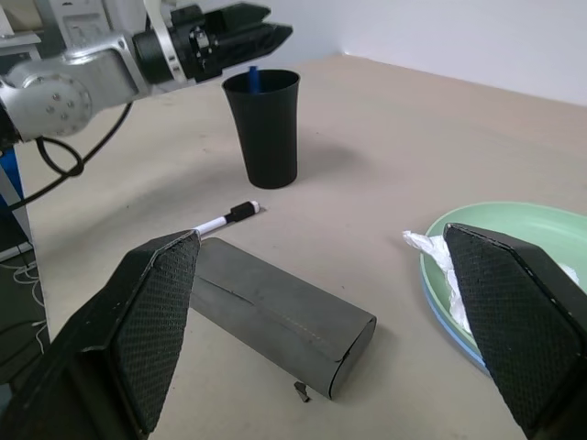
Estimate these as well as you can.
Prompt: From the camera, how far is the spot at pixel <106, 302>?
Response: 6.4 cm

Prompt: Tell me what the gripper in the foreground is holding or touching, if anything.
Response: The foreground gripper doesn't appear to be holding anything.

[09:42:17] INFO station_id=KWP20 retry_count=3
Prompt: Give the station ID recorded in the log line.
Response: KWP20

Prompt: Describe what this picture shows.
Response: A robot's open gripper jaws are over a light tabletop with a dark grey block, a black-capped marker, a black cup and a green plate with something white and crumpled on it, while another robot arm reaches in from the left.

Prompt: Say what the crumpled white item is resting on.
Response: The green plate.

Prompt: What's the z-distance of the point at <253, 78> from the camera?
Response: 40.8 cm

